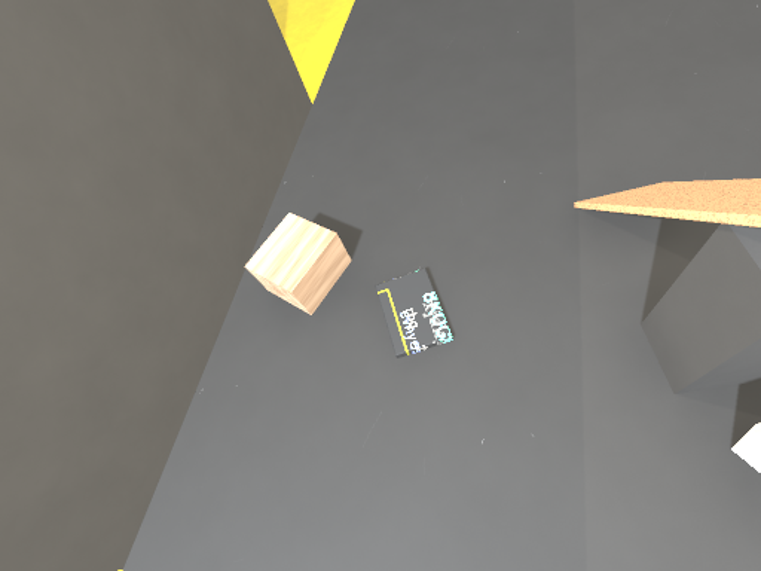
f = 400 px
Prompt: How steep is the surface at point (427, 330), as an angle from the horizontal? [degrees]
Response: 0

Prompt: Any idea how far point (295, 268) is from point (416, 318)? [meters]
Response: 0.090

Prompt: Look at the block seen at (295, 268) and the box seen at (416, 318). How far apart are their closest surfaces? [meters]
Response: 0.033

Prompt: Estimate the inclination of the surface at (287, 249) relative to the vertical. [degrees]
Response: 90

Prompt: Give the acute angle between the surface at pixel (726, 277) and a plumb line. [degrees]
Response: 0

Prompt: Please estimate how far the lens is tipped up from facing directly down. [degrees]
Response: 32

